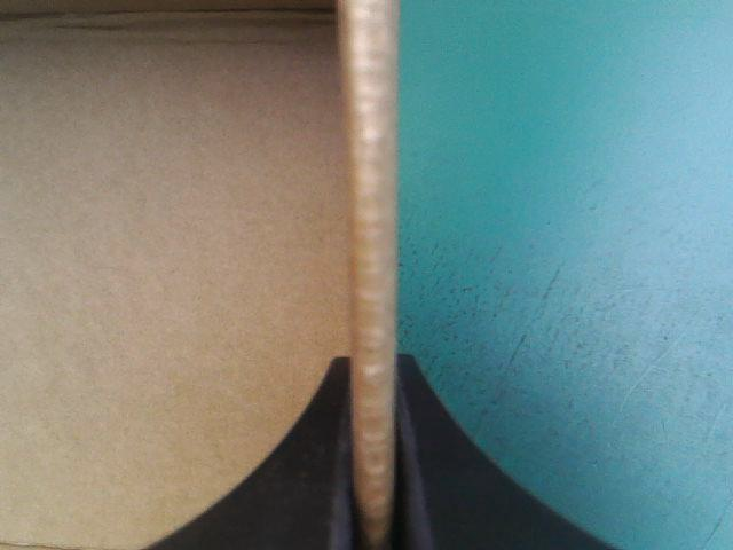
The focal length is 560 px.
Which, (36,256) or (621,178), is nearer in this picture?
(36,256)

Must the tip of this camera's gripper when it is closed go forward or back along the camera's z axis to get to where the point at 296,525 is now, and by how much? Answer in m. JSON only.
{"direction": "back", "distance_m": 0.059}

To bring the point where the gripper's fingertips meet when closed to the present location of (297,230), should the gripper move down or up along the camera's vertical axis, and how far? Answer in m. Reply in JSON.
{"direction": "up", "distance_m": 0.038}

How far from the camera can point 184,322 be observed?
0.184m

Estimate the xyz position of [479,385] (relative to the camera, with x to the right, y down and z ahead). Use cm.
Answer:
(8.2, 9.8, 40.7)

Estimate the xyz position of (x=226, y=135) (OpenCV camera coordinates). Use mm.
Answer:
(-43, -35, 174)

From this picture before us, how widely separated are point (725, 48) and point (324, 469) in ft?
1.593

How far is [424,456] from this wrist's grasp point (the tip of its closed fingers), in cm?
4.2

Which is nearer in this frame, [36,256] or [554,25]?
[36,256]

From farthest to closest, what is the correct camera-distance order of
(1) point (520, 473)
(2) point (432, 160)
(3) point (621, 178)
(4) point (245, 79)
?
(2) point (432, 160)
(3) point (621, 178)
(1) point (520, 473)
(4) point (245, 79)

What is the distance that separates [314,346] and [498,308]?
269 mm

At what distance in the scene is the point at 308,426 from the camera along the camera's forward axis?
0.294 ft

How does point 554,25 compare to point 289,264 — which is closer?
point 289,264

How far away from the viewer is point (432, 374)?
1.395 ft

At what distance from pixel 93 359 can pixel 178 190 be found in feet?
0.213

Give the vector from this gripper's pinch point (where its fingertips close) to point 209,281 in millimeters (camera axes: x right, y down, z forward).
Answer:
(-51, -22, 59)

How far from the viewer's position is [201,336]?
185mm

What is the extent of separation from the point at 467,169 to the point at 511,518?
0.437 m

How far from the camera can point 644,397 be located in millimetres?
362

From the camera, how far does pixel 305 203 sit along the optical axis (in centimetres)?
17.5

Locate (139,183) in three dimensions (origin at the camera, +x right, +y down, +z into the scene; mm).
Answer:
(-71, -20, 179)

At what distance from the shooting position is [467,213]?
46.7cm

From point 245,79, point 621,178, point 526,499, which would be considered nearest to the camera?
point 526,499

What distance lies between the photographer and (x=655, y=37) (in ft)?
1.508

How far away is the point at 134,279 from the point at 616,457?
312 millimetres

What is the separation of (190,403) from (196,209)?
0.214 feet

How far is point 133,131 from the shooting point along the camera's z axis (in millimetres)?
177
